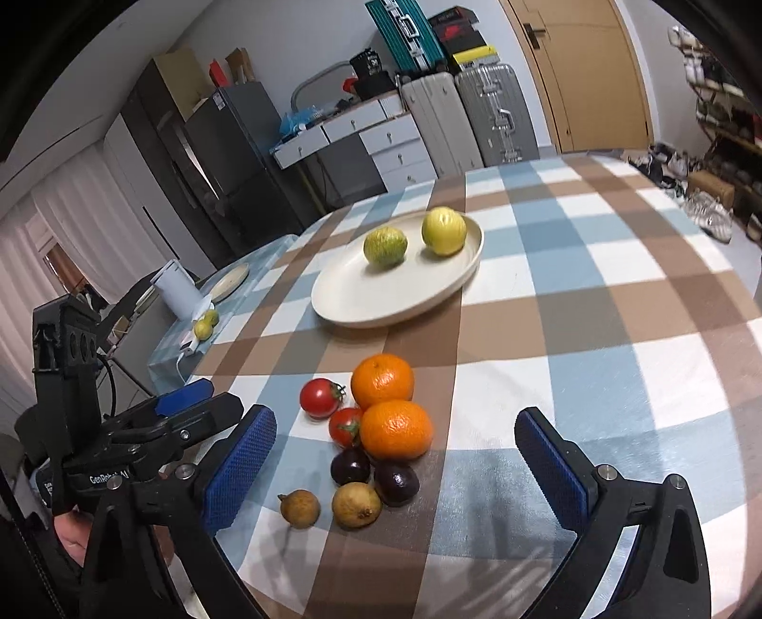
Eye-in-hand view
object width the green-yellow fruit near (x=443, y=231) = 4.6 centimeters
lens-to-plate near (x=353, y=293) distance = 32.8 centimeters
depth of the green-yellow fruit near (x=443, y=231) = 27.9 centimeters
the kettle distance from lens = 91.0 centimeters
